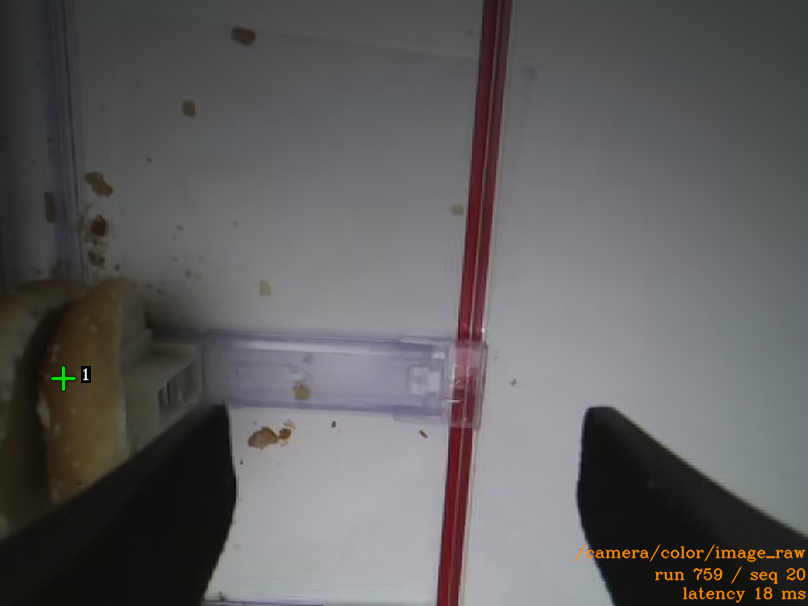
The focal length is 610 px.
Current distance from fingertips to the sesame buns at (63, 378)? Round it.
0.12 m

